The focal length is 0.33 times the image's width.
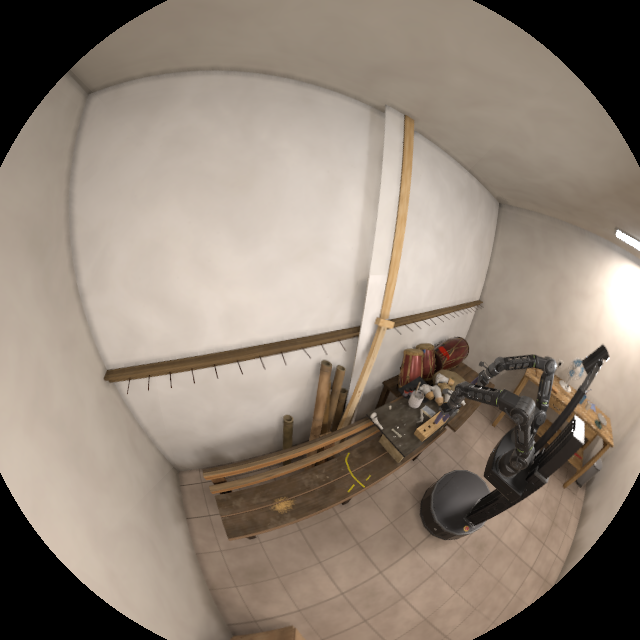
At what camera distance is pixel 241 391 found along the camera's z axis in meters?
1.154

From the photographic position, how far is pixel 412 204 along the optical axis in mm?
1145

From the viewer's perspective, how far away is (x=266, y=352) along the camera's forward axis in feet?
3.396

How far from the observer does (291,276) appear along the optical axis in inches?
39.45

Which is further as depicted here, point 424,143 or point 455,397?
point 424,143

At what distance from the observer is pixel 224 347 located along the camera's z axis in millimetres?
989

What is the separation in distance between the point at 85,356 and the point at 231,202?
0.943 meters

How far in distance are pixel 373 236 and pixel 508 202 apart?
2.200m

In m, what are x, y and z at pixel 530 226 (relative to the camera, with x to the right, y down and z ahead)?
(2.485, -1.104, 1.459)

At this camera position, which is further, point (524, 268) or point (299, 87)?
point (524, 268)

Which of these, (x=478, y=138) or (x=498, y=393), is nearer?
(x=498, y=393)

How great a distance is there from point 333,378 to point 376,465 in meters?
0.682

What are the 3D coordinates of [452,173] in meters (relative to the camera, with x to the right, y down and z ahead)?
(1.056, -1.167, 1.187)

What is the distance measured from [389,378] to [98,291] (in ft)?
7.227

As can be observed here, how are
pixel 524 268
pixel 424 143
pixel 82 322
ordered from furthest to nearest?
1. pixel 524 268
2. pixel 424 143
3. pixel 82 322

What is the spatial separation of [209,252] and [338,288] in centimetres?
69.0

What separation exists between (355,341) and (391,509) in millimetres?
1387

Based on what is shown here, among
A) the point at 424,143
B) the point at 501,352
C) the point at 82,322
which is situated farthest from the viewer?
the point at 501,352

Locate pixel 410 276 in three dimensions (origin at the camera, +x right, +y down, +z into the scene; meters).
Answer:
(0.648, -0.311, 1.414)

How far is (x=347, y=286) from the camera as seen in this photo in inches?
46.73

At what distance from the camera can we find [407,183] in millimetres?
948

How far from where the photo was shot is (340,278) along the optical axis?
1.141 meters

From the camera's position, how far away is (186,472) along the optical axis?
47.57 inches
